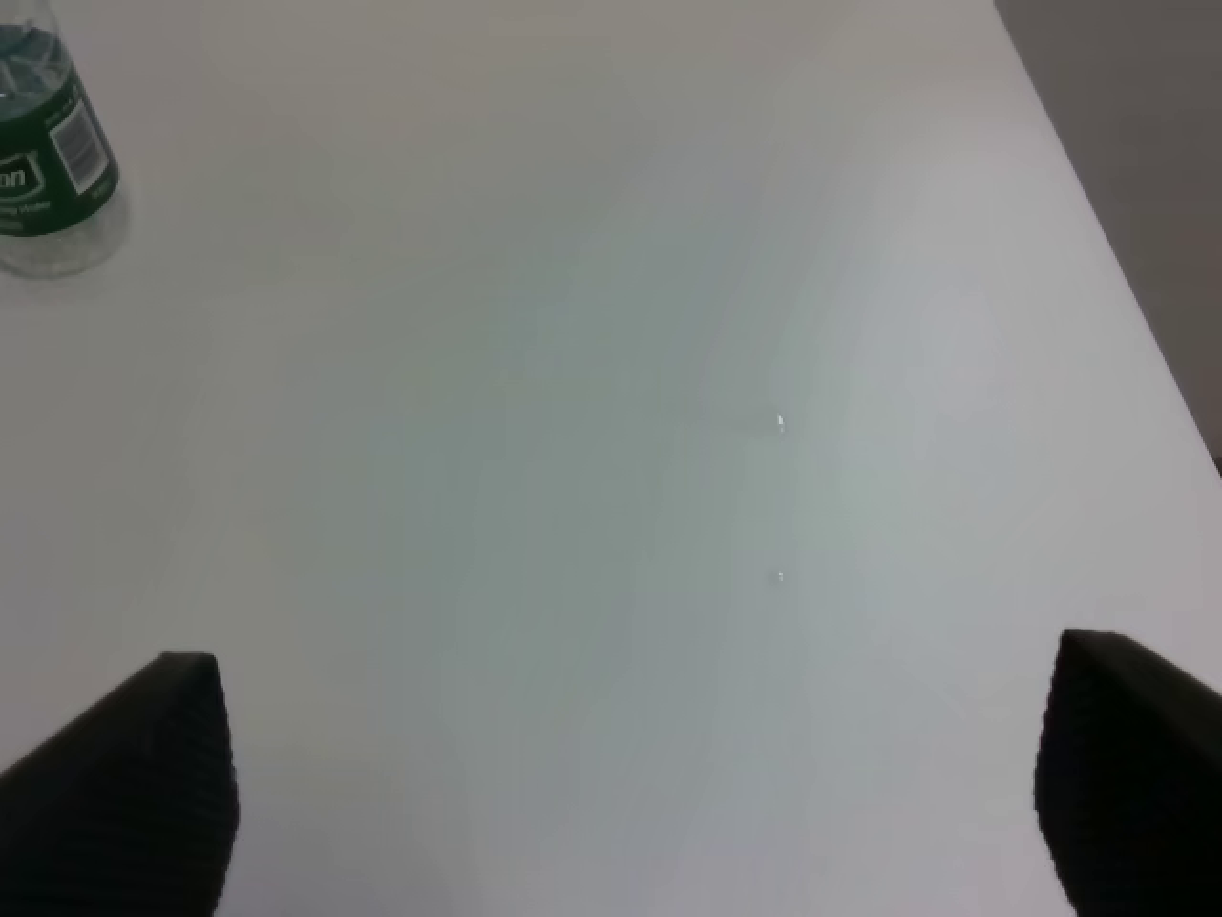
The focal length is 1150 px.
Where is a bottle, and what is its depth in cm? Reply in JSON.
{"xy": [62, 195], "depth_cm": 43.5}
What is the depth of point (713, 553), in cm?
40.0
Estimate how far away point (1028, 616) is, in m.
0.39
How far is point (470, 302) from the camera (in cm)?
46.1
